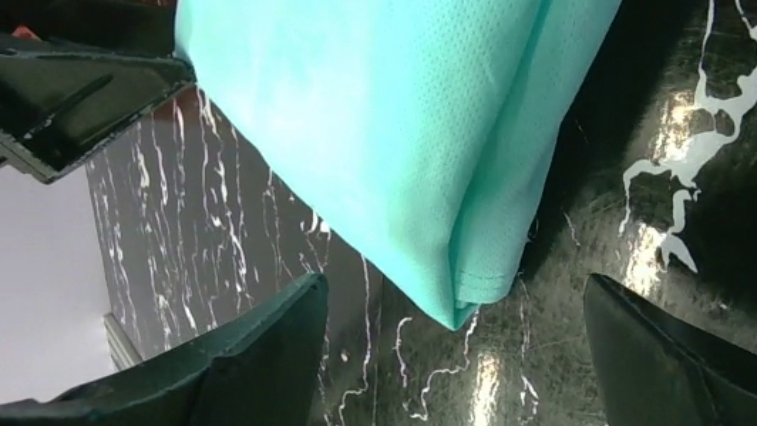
Looking down the gripper's axis, the fingertips are behind the mint cloth seen at column 393, row 23 by 0.044 metres.
With respect to the fingers, the mint cloth seen at column 393, row 23 is located on the left.
